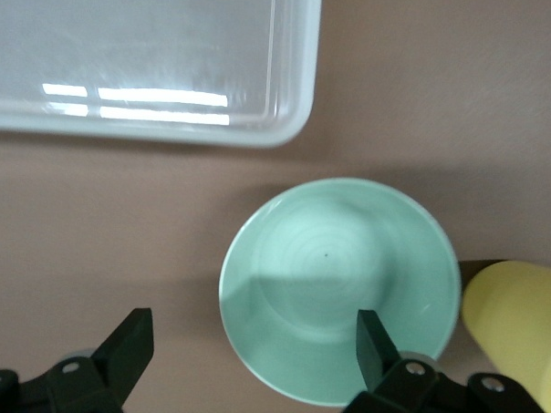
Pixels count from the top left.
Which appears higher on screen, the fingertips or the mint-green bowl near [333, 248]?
the mint-green bowl near [333, 248]
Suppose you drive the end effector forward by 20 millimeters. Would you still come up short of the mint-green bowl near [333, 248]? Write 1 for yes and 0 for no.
1
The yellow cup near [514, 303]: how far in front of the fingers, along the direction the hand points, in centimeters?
1.4 centimeters
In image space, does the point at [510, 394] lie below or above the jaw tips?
below
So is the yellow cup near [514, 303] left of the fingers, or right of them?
right
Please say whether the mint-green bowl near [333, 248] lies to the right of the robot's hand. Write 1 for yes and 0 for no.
1
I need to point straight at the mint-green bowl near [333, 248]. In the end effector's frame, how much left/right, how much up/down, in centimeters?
4.5 centimeters to the right; 2.7 centimeters up
